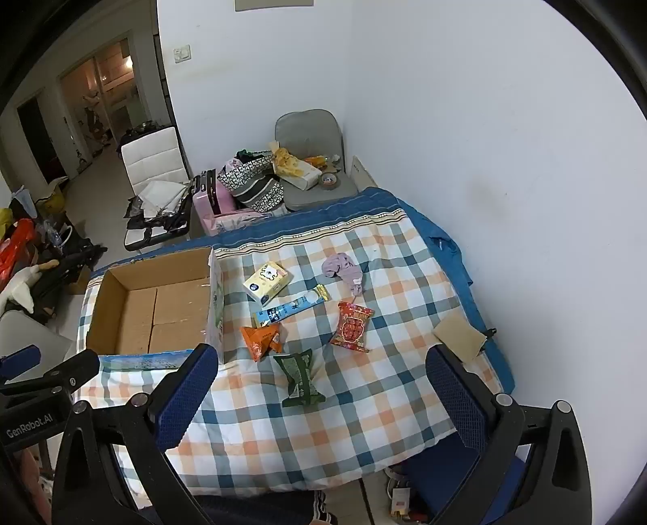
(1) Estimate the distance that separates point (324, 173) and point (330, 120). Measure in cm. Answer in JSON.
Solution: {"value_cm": 34.3}
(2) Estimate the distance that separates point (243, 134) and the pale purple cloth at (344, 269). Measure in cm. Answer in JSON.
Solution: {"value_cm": 113.6}
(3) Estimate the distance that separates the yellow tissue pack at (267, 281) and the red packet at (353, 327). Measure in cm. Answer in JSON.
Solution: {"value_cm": 21.6}
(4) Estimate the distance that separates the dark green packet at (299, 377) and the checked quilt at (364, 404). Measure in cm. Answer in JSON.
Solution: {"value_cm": 14.5}
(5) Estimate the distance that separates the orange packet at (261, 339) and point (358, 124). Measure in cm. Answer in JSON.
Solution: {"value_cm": 114.6}
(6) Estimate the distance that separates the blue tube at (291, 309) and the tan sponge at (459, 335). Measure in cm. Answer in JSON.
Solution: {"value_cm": 40.4}
